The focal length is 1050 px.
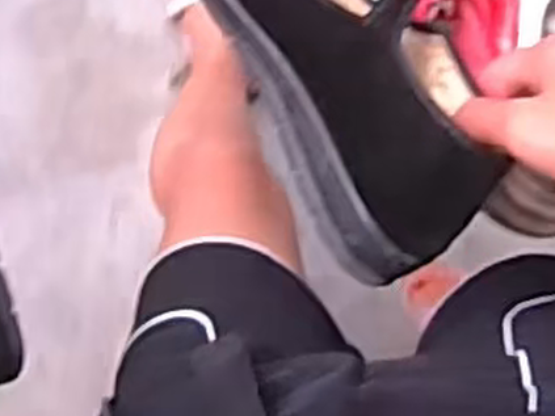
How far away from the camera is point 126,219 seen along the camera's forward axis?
1313mm

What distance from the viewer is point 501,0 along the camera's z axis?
57.2 cm

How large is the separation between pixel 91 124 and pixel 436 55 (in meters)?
0.826

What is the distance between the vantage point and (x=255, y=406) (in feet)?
1.646

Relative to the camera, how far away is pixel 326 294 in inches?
48.51

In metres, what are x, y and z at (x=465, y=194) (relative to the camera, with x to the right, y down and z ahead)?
(0.084, -0.005, 0.471)

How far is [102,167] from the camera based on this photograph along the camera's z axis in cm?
130.1

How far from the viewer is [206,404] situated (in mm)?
542

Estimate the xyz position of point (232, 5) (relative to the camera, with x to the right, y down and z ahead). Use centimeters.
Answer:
(-2.1, -9.6, 50.6)

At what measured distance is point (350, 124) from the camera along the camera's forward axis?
1.565 feet

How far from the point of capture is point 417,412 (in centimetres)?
45.6

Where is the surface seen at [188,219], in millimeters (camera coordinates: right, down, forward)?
(-66, 9, 782)

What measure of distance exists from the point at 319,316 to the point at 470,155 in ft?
0.961

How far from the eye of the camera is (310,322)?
2.387ft

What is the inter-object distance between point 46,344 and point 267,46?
90.6cm
